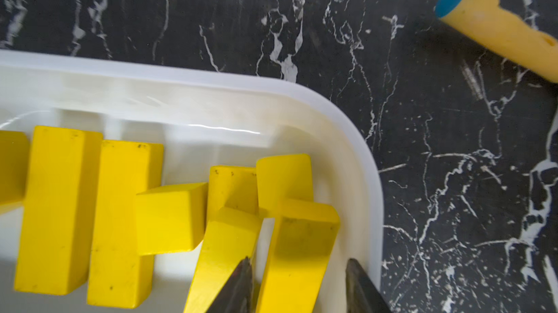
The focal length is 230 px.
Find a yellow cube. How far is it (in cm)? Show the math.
Pixel: (306, 226)
Opposite edges: (265, 267), (322, 280)
Size in the image = sqrt((322 - 265)^2 + (280 - 267)^2) = 58 px
Actual size: about 2.9 cm
Distance = focal length * actual size / size in the image = 230 * 2.9 / 58 = 11.5 cm
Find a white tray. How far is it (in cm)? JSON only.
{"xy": [220, 119], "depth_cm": 14.4}
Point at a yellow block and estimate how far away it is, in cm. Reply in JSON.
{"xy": [63, 166], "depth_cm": 13.2}
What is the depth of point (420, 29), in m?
0.163
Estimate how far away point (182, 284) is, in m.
0.148
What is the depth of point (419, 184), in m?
0.160
